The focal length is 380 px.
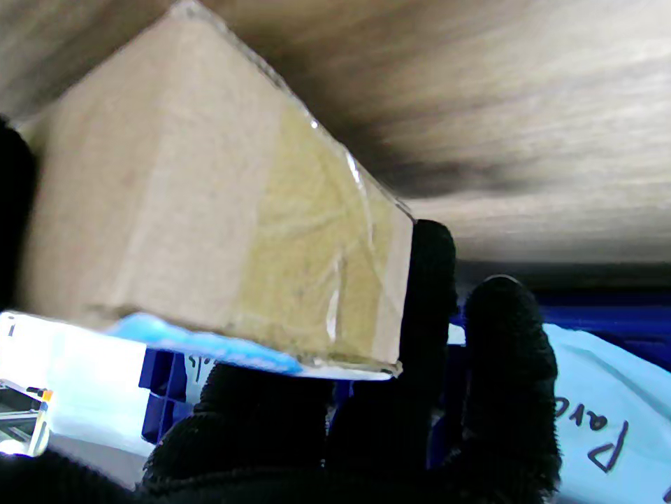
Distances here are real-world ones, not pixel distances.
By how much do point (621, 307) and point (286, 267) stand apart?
0.629 ft

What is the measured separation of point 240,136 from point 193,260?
2.0 cm

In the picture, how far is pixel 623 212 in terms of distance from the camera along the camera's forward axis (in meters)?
0.123

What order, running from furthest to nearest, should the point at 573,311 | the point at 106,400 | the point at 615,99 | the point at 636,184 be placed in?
the point at 106,400
the point at 573,311
the point at 636,184
the point at 615,99

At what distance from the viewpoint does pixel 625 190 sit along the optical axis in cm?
11.0

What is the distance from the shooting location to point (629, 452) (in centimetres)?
19.0

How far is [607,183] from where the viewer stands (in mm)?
107

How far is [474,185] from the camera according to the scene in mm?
114

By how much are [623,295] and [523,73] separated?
0.590 feet

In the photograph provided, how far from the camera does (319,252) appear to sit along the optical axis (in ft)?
0.234

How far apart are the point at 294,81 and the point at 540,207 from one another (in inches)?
3.45

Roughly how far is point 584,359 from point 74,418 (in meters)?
1.025

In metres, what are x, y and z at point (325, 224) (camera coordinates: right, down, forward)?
(-0.002, -0.005, 0.073)

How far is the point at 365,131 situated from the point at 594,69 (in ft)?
0.140

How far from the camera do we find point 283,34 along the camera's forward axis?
65 millimetres

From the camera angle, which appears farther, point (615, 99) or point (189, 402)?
point (189, 402)

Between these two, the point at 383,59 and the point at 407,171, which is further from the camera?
the point at 407,171

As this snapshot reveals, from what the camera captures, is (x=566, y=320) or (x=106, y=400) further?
(x=106, y=400)

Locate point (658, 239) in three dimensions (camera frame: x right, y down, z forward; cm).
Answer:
(10.8, -0.4, 14.2)

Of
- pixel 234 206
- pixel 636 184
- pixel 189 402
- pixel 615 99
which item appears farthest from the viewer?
pixel 189 402

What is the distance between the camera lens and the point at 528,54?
0.219ft

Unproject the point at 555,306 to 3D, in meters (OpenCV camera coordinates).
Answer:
(0.114, 0.029, 0.215)

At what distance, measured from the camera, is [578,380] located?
207mm
